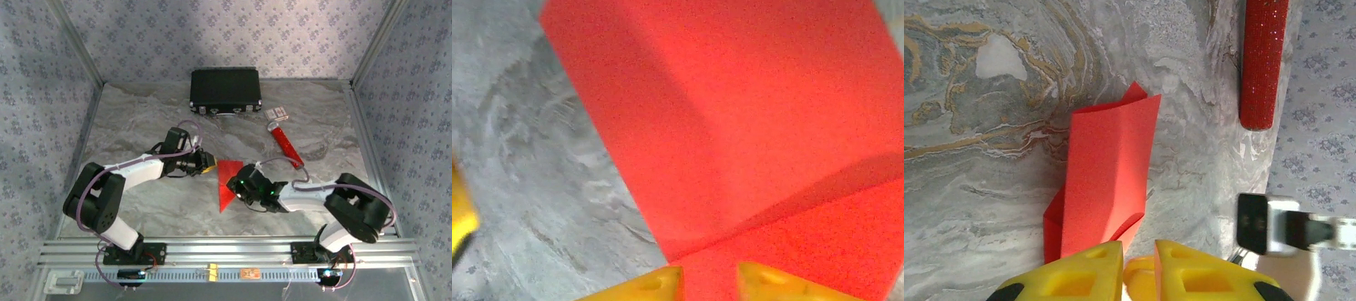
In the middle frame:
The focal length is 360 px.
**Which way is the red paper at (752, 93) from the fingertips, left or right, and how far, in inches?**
0.5 inches right

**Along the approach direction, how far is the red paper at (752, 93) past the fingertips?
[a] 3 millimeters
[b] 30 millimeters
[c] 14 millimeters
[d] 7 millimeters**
b

